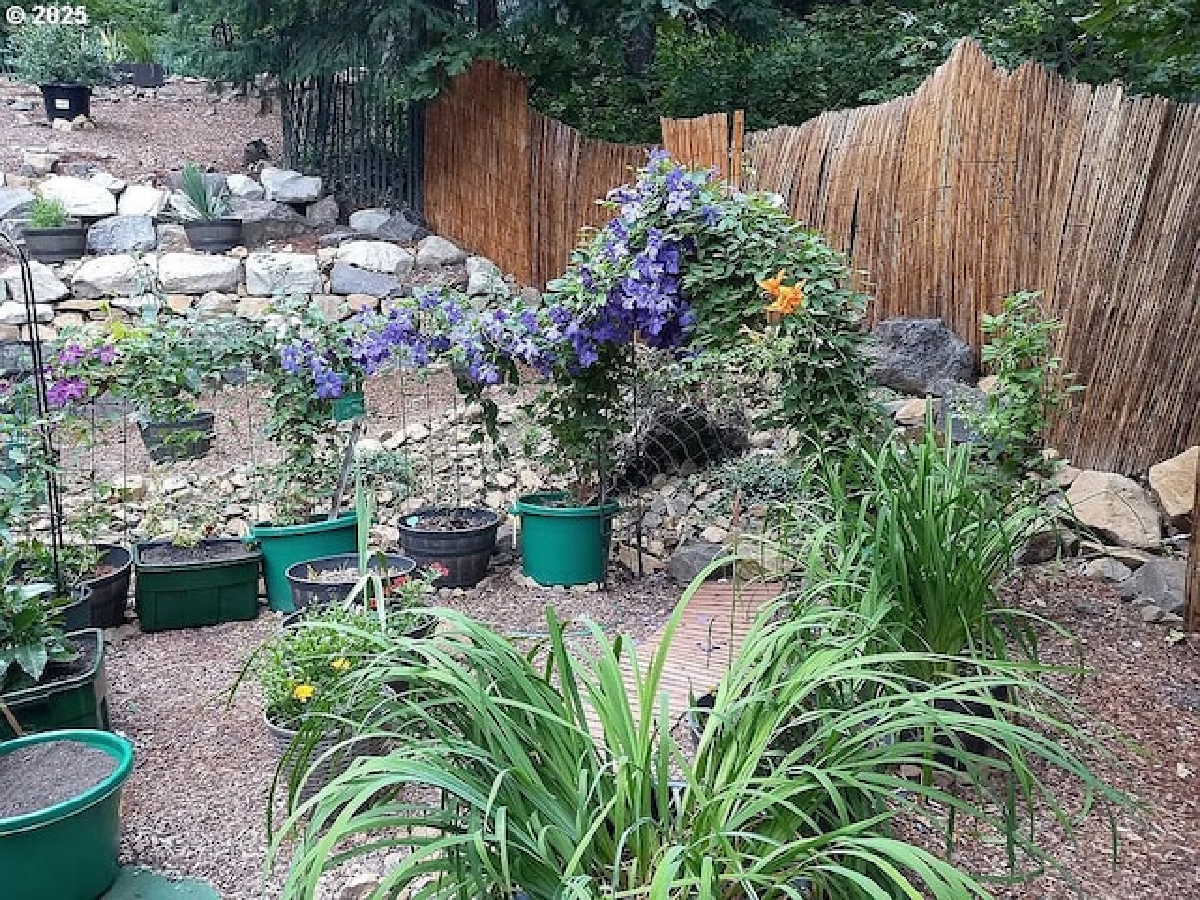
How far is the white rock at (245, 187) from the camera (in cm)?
885.2
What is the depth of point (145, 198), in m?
8.57
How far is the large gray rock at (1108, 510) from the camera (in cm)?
376.8
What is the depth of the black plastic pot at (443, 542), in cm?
403.9
